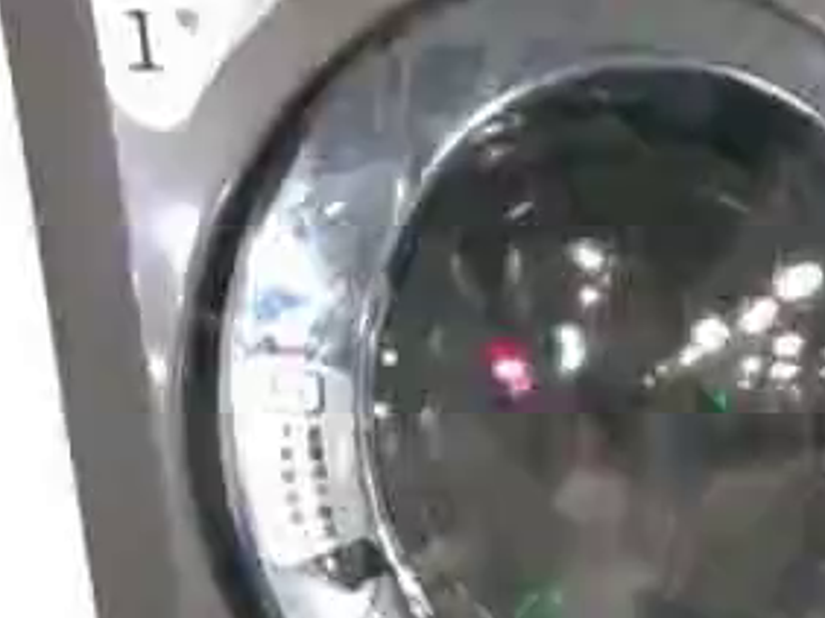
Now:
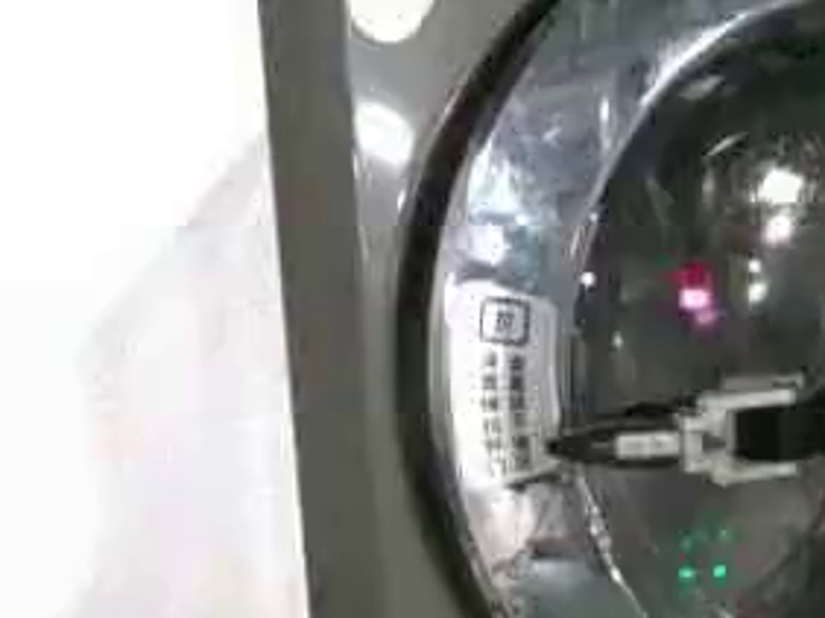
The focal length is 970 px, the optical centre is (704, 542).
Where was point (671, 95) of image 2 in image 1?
[456, 166]
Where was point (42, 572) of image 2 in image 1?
out of view
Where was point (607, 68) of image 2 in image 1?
[386, 149]
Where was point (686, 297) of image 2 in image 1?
[499, 368]
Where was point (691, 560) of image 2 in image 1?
out of view
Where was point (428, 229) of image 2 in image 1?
[211, 308]
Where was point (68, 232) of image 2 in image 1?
out of view
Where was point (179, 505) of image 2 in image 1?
out of view
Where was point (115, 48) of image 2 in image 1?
out of view
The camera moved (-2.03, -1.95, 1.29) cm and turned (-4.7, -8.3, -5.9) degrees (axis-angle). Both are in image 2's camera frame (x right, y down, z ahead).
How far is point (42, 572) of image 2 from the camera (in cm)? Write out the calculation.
Match in image 1: out of view, so can't triangulate
Depth by eye ~ 104.4 cm
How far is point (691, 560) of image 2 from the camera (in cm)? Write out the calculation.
Match in image 1: out of view, so can't triangulate
Depth by eye ~ 60.3 cm
